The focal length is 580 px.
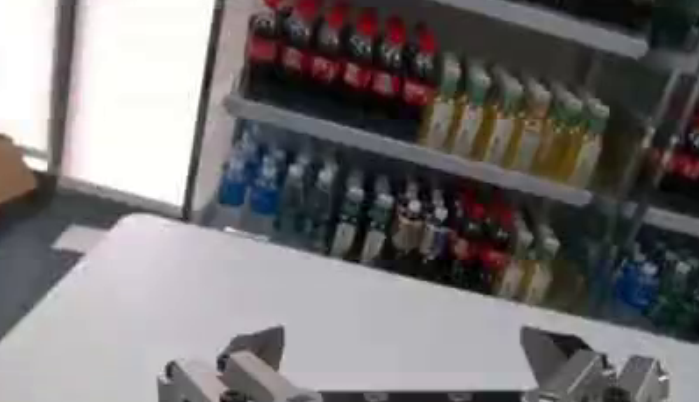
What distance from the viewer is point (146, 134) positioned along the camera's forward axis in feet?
6.646

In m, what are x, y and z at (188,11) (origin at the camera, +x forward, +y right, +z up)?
(1.874, -0.515, 0.608)

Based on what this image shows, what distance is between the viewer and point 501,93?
1.321m

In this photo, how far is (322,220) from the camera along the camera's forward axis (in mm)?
1401

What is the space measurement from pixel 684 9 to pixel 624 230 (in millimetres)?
483

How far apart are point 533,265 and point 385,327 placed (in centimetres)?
101.1

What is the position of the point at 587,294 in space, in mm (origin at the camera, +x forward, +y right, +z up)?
(1347, 563, -220)

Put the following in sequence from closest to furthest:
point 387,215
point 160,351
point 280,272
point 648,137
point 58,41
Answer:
point 160,351, point 280,272, point 648,137, point 387,215, point 58,41

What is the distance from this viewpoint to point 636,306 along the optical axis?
4.722 ft

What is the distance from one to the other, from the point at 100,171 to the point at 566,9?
1.619m

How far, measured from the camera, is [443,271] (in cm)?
144.1

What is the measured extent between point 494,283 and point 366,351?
1.028m

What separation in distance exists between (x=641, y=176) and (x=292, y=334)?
1.043 m

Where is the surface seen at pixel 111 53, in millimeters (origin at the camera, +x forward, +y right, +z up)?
(1930, -782, 485)

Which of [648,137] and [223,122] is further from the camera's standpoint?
[223,122]

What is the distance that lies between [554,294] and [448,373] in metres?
1.072

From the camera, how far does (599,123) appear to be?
1313 mm

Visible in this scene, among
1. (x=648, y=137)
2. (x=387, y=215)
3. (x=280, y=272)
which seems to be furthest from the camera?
(x=387, y=215)

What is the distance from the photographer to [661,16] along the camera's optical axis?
125.3 centimetres

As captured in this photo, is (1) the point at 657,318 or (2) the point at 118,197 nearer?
(1) the point at 657,318

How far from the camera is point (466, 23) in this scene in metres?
1.544

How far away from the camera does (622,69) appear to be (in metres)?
1.372

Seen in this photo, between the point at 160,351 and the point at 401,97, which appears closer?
the point at 160,351
